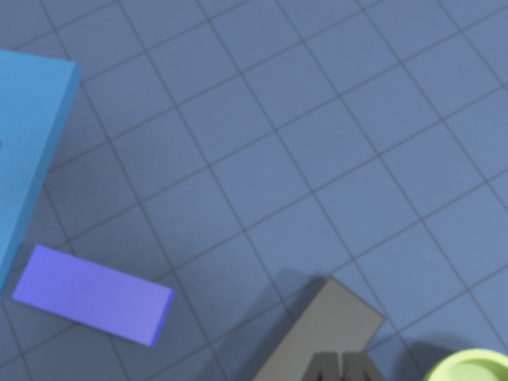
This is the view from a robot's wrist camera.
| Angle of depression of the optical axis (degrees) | 72 |
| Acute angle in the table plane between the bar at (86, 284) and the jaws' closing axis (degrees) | 18 |
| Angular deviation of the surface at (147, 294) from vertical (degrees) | 90 |
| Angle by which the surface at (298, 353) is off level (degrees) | 0 |
